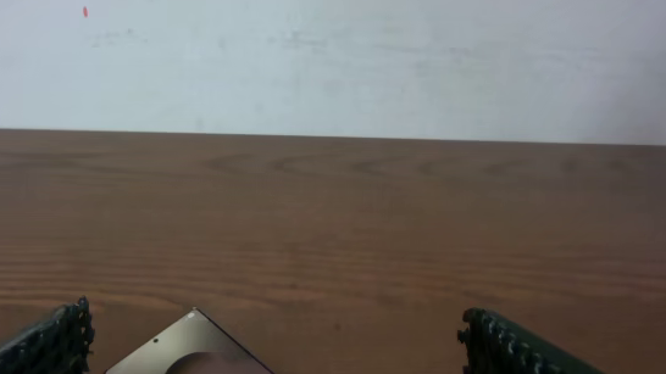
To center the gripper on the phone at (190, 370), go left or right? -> left
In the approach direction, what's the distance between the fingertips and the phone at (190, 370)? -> about 4.2 inches
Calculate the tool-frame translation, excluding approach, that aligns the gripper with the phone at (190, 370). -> left 2.4 inches and down 5.7 inches
